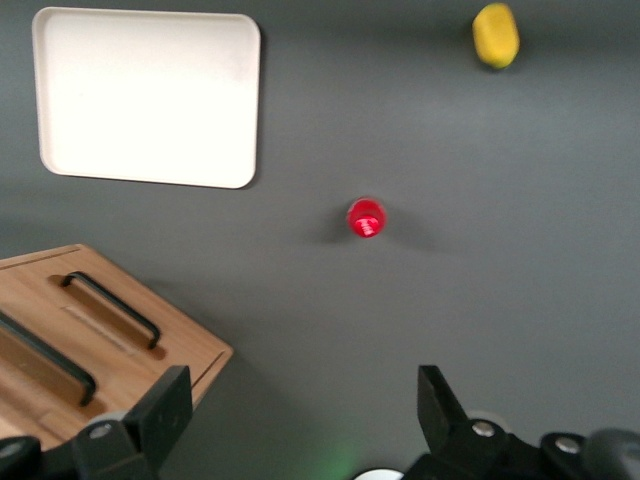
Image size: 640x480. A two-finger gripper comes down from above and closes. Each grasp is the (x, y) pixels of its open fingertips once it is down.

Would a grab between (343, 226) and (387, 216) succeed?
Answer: Yes

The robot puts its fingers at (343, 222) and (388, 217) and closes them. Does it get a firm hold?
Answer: Yes

